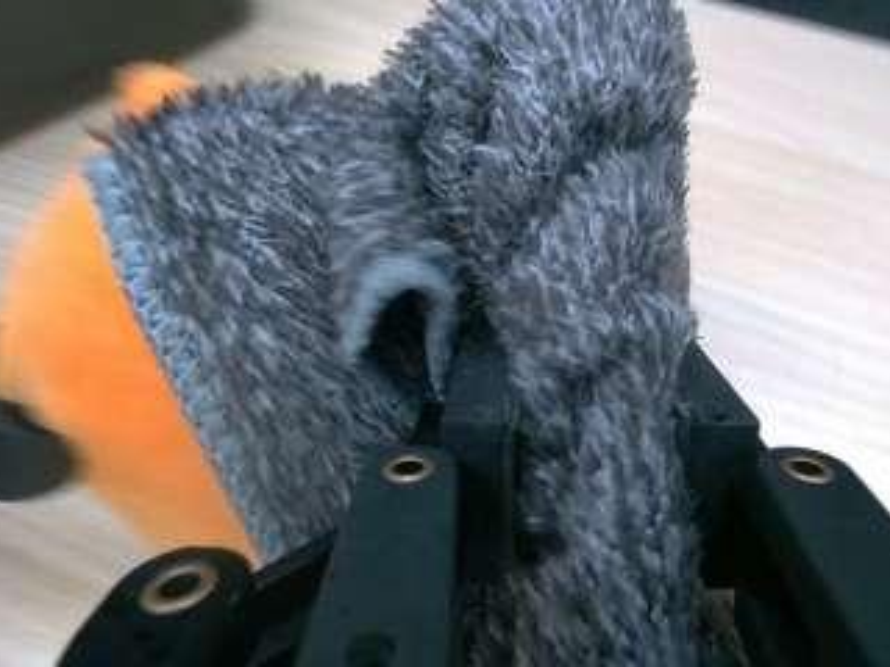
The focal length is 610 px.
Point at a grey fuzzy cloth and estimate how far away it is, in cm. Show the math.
Location: (332, 215)
Endpoints: (161, 360), (694, 325)
Size in the image = √((694 - 161)² + (360 - 325)²) = 534 px
Real size ≈ 7.9 cm
Distance = focal length × real size / size in the image = 610 × 7.9 / 534 = 9.0 cm
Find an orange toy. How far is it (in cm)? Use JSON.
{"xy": [65, 362], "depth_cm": 12.4}
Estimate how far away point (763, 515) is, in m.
0.067
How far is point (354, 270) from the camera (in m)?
0.087
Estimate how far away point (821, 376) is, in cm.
23.1
